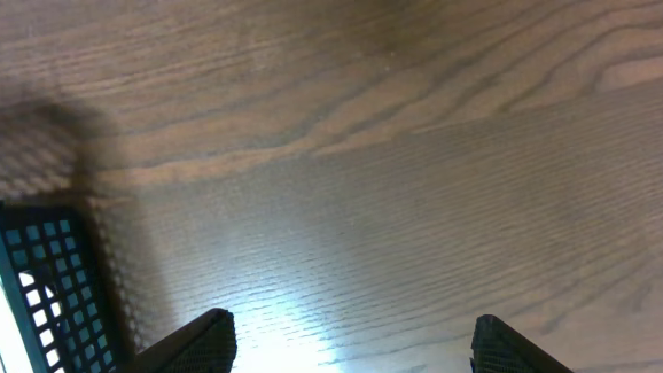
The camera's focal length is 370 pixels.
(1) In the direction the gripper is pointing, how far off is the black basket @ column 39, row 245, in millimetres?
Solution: 121 millimetres
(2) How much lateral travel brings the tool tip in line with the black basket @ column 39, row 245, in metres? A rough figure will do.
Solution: 0.19 metres to the left
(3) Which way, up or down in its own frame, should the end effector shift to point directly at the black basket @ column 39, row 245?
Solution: down
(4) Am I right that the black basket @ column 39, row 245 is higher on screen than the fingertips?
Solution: yes
